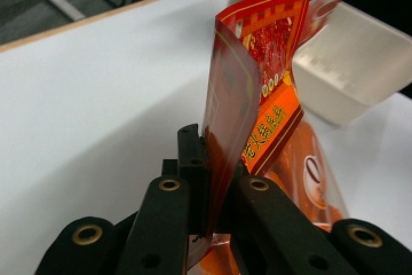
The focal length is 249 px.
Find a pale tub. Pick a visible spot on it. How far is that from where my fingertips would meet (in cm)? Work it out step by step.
Where the fingertips would meet: pixel (199, 152), depth ≈ 11.2 cm
Pale tub: pixel (357, 63), depth ≈ 37.1 cm
Ahead = object depth - fingertip depth = 37.1 - 11.2 = 25.9 cm
Right of the fingertips ≈ 26.5 cm
Down from the fingertips ≈ -11.8 cm
Total distance = √(ahead² + right² + down²) = √(25.9² + 26.5² + (-11.8)²) = 38.9 cm
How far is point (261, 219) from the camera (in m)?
0.061
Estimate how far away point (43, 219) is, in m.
0.185
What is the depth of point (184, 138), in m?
0.102
